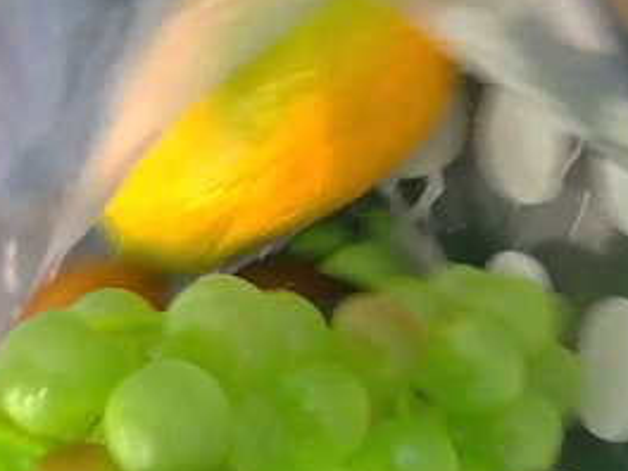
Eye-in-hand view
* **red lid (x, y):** no red lid visible
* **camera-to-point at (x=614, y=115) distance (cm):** 22.8
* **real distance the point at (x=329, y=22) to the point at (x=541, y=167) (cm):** 6.3
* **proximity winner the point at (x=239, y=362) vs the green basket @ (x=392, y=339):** no green basket in this image
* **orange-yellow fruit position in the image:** (x=272, y=132)
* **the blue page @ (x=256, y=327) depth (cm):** not in view
